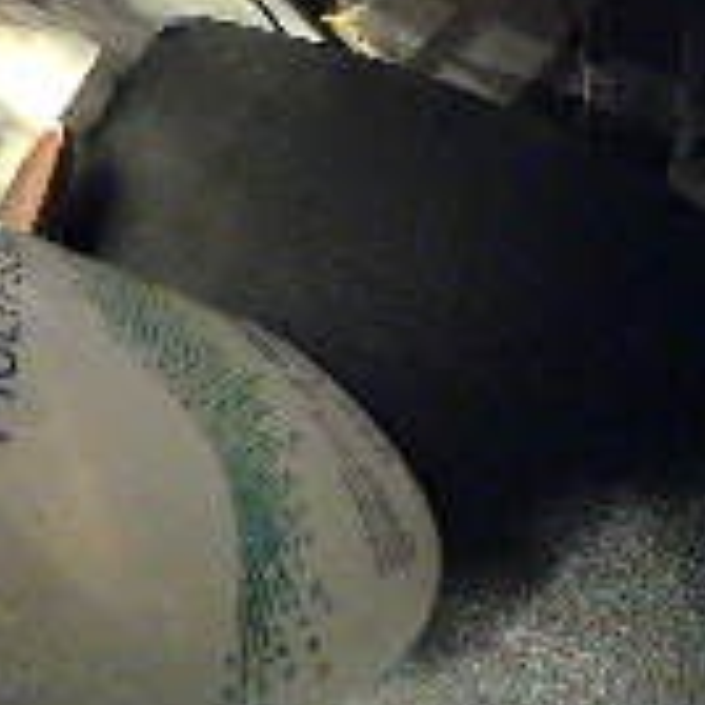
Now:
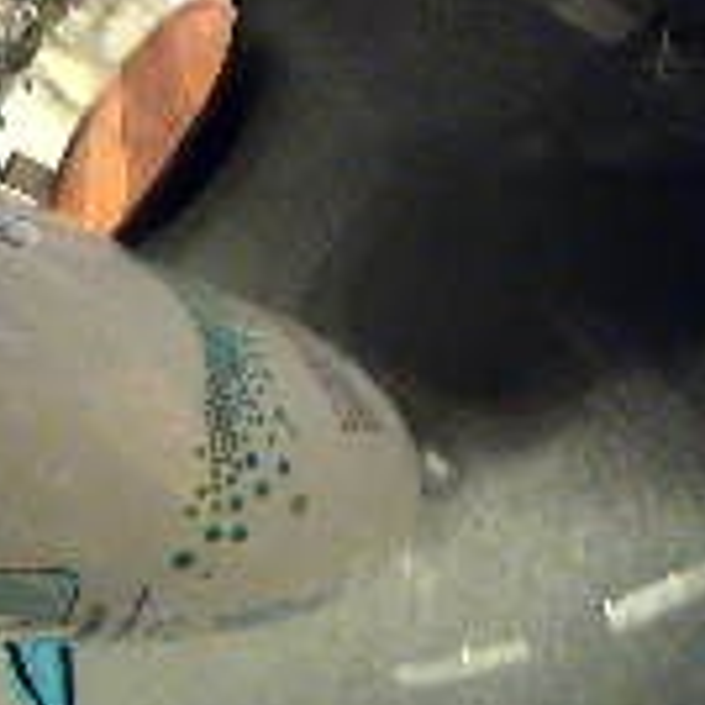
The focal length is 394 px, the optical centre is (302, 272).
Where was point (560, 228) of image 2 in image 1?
[419, 455]
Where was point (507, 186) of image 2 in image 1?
[334, 377]
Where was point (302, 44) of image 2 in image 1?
[137, 169]
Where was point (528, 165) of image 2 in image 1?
[364, 335]
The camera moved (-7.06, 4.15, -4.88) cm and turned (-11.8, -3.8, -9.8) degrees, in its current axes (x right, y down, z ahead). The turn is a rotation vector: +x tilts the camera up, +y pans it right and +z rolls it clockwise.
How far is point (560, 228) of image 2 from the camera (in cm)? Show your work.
Same point in image 1: (419, 455)
Lens distortion: too large to triangulate
Depth ≈ 12.8 cm
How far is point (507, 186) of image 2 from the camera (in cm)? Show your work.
Same point in image 1: (334, 377)
Lens distortion: too large to triangulate
Depth ≈ 14.5 cm
